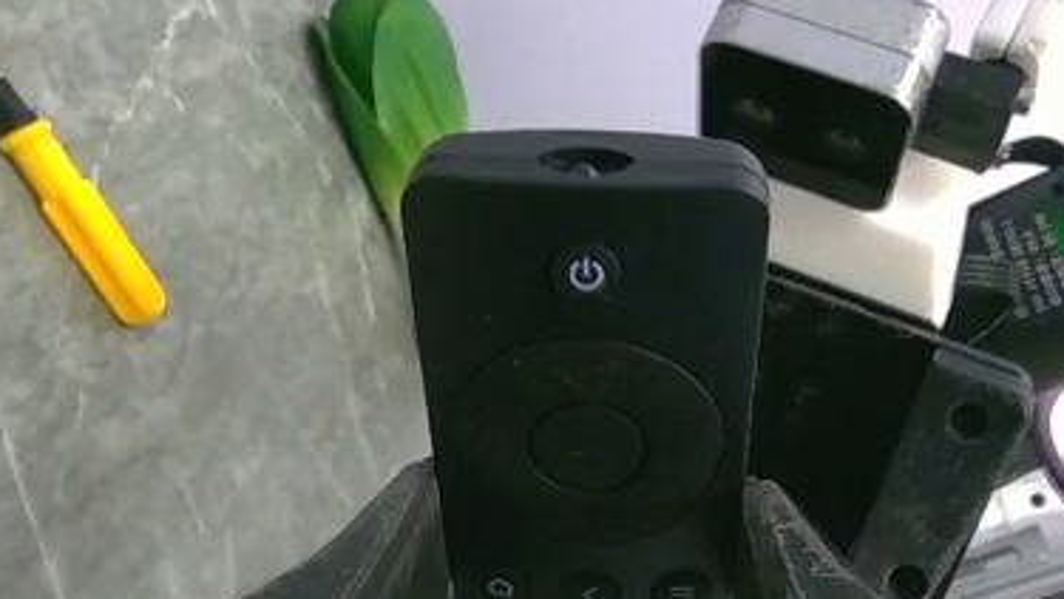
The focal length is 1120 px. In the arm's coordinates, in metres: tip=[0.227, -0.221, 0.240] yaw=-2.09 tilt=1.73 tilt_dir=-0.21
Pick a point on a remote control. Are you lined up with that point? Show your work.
Remote control: at (585, 532)
Going straight down, the gripper lands: left of the image
Gap right in the image ~ -0.001 m
Gap up in the image ~ -0.008 m
Image right, in the arm's axes = (cos(yaw), sin(yaw)) = (cos(-2.09), sin(-2.09)) = (-0.496, -0.868)
Image up, in the arm's axes = (-sin(yaw), cos(yaw)) = (0.868, -0.496)
Move = gap right * image right + gap up * image up = -0.001 * (-0.496, -0.868) + (-0.008) * (0.868, -0.496) = (-0.006, 0.005) m
Target = tip + move = (0.227, -0.221) + (-0.006, 0.005) = (0.221, -0.216) m
Distance to move = sqrt((-0.006)**2 + 0.005**2) = 0.008 m
Lined up (within 0.02 m)? 0.008 < 0.02, so yes
